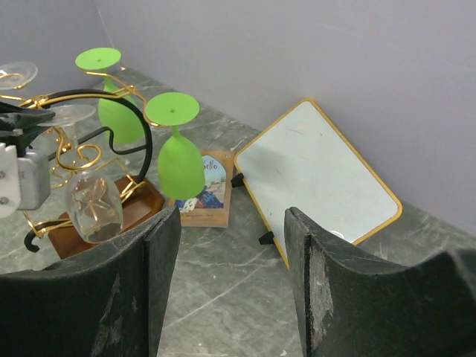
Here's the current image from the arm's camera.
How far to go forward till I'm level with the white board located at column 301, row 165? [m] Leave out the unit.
0.289

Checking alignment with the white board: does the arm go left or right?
right

